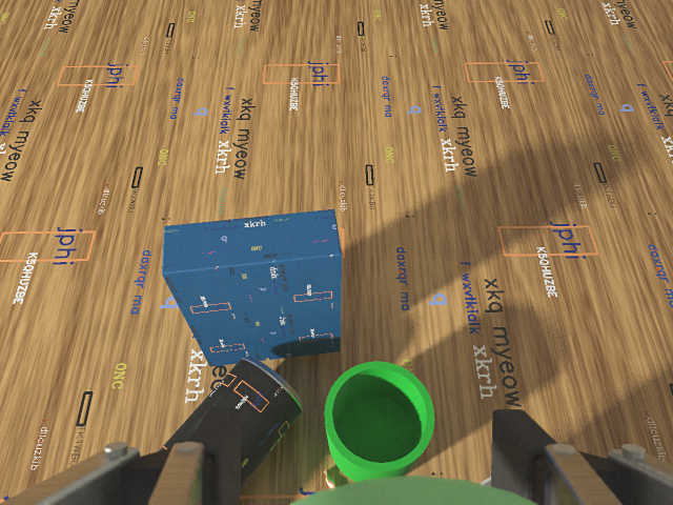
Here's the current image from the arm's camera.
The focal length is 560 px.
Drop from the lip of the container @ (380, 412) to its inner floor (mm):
50 millimetres
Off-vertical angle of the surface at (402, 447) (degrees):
90 degrees
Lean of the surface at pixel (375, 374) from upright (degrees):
2 degrees
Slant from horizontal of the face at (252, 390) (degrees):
2 degrees
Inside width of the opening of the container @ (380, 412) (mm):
56 millimetres
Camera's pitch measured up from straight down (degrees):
32 degrees
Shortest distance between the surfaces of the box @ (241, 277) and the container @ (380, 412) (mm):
33 millimetres
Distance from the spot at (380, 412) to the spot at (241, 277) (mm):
147 millimetres
